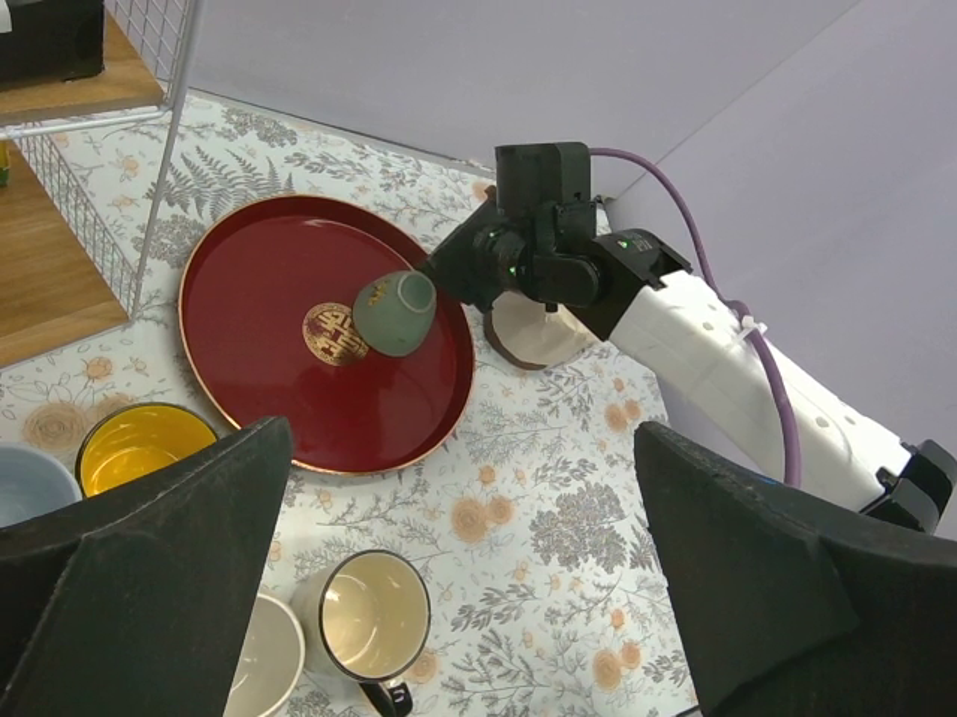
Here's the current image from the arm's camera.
What translation, in cm, carries the fingertip point onto the mug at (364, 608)? Express it along the camera axes: x forward, y right, z up. Answer: (32.5, -8.2, -18.1)
Vector, fingertips to the small green cup, camera axes x forward, y right, z up, cm. Answer: (43.9, -7.1, 6.9)
